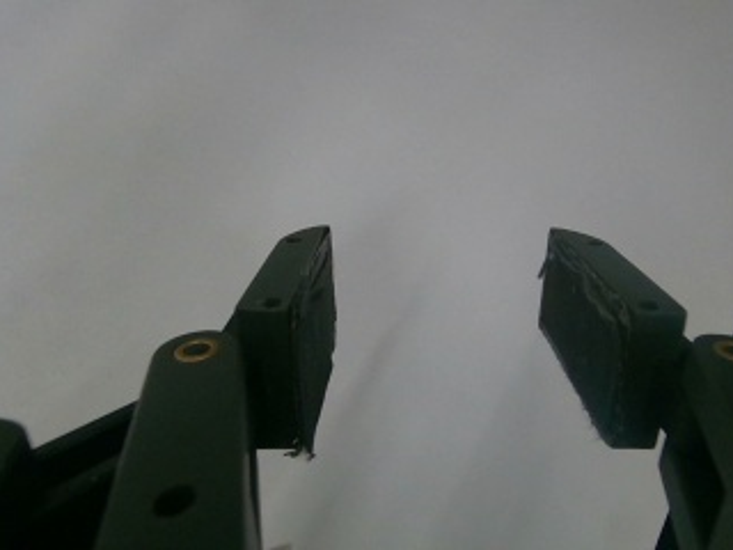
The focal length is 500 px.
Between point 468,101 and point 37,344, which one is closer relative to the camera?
point 37,344

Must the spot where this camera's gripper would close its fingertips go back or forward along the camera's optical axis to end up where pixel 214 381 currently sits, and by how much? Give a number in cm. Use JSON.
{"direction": "back", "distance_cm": 3.6}

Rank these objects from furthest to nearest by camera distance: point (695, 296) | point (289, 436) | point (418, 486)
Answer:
point (695, 296) → point (418, 486) → point (289, 436)

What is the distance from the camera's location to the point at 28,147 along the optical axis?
6.97 inches

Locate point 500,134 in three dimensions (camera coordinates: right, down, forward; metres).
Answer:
(0.053, -0.056, 0.192)

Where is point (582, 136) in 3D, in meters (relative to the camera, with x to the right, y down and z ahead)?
(0.088, -0.056, 0.195)

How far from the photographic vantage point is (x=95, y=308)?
164 mm

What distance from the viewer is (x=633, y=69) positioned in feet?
0.676

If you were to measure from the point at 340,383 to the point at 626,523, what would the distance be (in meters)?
0.105

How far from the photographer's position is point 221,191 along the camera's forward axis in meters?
0.177

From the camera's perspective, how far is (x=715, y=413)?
0.197 ft

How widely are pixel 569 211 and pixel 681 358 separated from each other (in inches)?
4.84

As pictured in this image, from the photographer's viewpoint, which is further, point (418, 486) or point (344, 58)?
point (344, 58)

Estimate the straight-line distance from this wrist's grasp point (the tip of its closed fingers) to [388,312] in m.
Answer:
0.065

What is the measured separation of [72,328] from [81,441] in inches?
4.07

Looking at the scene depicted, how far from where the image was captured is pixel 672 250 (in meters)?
0.184

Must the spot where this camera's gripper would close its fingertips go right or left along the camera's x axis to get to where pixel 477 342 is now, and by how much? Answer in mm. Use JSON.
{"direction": "right", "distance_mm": 25}

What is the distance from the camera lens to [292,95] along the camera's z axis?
190 mm

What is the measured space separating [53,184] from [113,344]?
0.195 ft

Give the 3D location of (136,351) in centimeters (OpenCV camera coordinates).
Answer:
(-7.1, 2.4, 16.1)

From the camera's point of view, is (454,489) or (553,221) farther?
(553,221)

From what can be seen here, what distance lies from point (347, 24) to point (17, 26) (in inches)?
4.68

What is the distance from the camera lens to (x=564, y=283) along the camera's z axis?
97 mm

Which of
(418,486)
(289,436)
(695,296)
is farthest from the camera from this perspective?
(695,296)

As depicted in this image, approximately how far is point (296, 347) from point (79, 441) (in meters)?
0.033

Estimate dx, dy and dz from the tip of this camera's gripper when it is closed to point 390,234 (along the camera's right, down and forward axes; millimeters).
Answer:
(-5, -10, 71)

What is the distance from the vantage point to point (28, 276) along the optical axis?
16.5 centimetres
